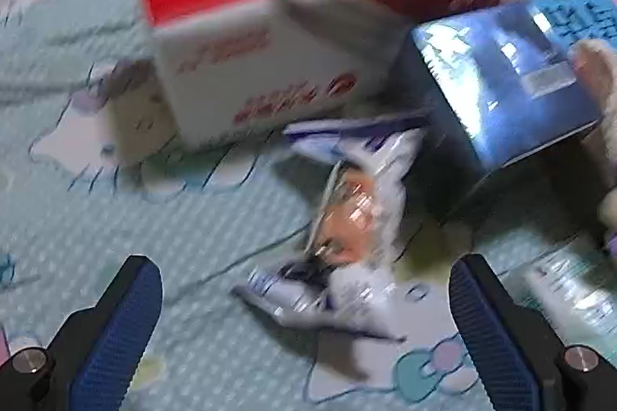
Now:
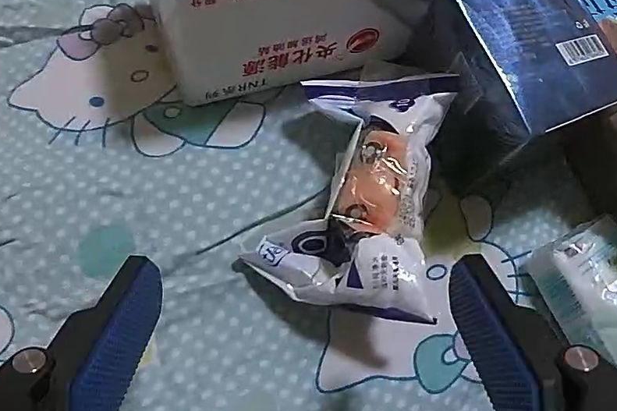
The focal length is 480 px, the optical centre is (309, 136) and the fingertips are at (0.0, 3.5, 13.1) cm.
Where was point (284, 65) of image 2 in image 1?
[270, 113]
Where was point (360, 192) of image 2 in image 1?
[335, 227]
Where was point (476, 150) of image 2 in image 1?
[449, 181]
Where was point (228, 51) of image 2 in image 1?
[218, 104]
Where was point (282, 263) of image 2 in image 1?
[270, 290]
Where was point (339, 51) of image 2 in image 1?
[320, 97]
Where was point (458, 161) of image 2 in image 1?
[434, 190]
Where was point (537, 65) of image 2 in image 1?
[499, 100]
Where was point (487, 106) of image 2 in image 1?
[452, 143]
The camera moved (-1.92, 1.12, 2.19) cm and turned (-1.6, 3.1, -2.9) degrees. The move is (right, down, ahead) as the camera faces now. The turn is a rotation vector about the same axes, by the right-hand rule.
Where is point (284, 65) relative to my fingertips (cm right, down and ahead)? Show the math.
In image 1: (270, 113)
Lens distortion: small
Corrected for the turn = (270, 113) rotated by (1.6, -3.1, 2.9) degrees = (245, 97)
Shift in x = 245 - 284 = -39 px
Pixels from centre = 245 - 309 = -64 px
Depth = (focal length × move right - pixels from centre × move ahead) / shift = (480 × (-1.92) - (-64) × 2.19) / (-39) = (-921.6 - (-140.16)) / (-39) = -781.44 / (-39) = 20.0 cm
Right of the camera = (x - centre x) × depth / focal length = (284 - 309) × 20.0 / 480 = -1.0 cm
Down from the camera = (y - centre y) × depth / focal length = (65 - 136) × 20.0 / 480 = -3.0 cm
Offset = (right, down, depth) - fingertips = (-1.0, -3.0, 20.0) - (0.0, 3.5, 13.1) = (-1.0, -6.5, 6.9) cm
Between the fingers? no
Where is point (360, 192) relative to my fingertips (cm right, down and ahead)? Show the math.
In image 1: (335, 227)
Lens distortion: small
Corrected for the turn = (335, 227) rotated by (1.6, -3.1, 2.9) degrees = (305, 214)
Shift in x = 305 - 360 = -55 px
Pixels from centre = 305 - 309 = -4 px
Depth = (focal length × move right - pixels from centre × move ahead) / shift = (480 × (-1.92) - (-4) × 2.19) / (-55) = (-921.6 - (-8.76)) / (-55) = -912.84 / (-55) = 16.6 cm
Right of the camera = (x - centre x) × depth / focal length = (360 - 309) × 16.6 / 480 = 1.8 cm
Down from the camera = (y - centre y) × depth / focal length = (192 - 136) × 16.6 / 480 = 1.9 cm
Offset = (right, down, depth) - fingertips = (1.8, 1.9, 16.6) - (0.0, 3.5, 13.1) = (1.8, -1.6, 3.5) cm
Between the fingers? no
